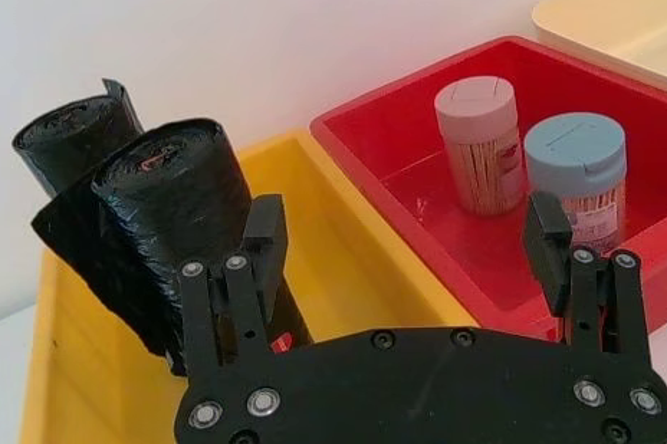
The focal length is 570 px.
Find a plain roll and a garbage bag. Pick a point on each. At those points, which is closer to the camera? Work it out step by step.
Plain roll: pixel (72, 135), depth ≈ 24.9 cm
Garbage bag: pixel (173, 191), depth ≈ 18.9 cm
Depths: 18.9 < 24.9
Answer: garbage bag
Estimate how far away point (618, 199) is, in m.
0.310
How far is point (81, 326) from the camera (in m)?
0.352
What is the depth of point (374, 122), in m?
0.454
